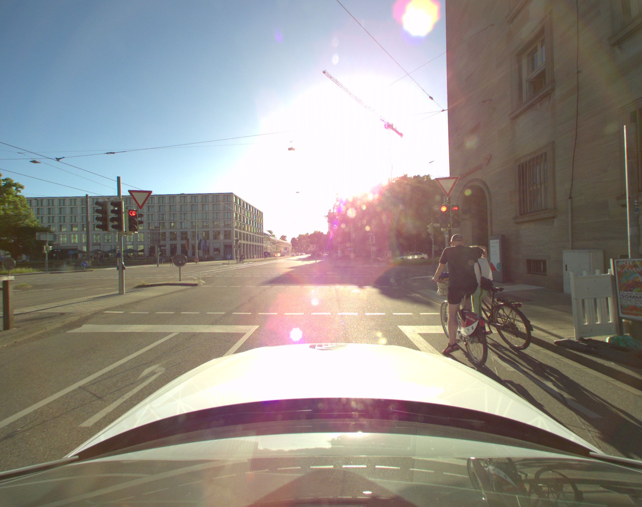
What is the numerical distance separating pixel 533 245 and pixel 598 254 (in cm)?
222

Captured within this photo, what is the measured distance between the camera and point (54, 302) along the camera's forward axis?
26.6 feet

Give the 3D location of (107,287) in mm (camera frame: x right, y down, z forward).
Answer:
(-11038, 1777, 12170)

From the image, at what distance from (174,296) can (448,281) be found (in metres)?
9.22

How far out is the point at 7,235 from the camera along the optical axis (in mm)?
35446

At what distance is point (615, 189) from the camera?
6.19m

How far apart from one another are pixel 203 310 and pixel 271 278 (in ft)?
27.1

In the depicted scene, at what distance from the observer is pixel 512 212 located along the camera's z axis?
9.66m

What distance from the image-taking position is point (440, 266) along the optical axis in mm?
4072

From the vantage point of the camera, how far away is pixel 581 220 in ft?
23.2

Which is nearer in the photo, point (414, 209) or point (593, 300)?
point (593, 300)

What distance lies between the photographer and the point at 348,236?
153ft

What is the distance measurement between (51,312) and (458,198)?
17.1 metres

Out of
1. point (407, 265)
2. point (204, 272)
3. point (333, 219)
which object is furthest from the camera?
point (333, 219)

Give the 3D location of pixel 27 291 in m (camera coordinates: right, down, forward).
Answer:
(-14.25, 1.84, 11.47)

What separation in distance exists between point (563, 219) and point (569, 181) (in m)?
1.14

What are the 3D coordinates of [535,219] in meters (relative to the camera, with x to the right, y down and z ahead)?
(7.48, -1.13, 8.56)

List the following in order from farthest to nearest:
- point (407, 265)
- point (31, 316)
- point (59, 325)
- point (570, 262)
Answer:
point (407, 265)
point (570, 262)
point (31, 316)
point (59, 325)

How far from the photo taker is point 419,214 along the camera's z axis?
42132mm

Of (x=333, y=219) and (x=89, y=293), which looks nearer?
(x=89, y=293)

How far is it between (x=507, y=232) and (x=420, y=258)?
17.0 m

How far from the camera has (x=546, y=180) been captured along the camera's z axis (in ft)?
27.0

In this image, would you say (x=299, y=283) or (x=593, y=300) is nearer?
(x=593, y=300)
